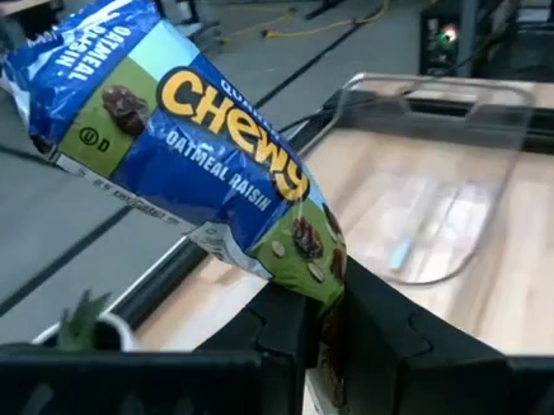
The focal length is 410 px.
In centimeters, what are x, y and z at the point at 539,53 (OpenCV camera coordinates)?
(138.0, -80.9, 211.0)

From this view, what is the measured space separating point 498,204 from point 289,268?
1.242ft

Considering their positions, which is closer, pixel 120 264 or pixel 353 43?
pixel 120 264

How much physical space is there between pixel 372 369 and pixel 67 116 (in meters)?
0.065

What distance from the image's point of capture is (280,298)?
0.257 ft

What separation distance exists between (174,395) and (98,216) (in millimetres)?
2208

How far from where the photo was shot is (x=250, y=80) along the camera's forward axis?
3.023 m

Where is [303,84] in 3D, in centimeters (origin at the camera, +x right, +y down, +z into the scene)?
(17.7, -83.6, 278.3)

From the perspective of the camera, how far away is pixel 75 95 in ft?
0.211

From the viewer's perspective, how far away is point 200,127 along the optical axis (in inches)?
2.84

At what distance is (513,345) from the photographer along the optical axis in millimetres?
279

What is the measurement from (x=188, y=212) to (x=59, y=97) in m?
0.027

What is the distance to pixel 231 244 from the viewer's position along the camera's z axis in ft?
0.258

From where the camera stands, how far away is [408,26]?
3.383 meters

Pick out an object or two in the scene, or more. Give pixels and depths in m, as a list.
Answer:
- bright blue granola bar (193, 137): 0.071 m

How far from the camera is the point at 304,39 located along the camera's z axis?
11.737ft

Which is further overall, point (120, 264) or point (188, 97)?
point (120, 264)

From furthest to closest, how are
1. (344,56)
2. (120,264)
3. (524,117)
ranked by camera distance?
(344,56) > (120,264) > (524,117)
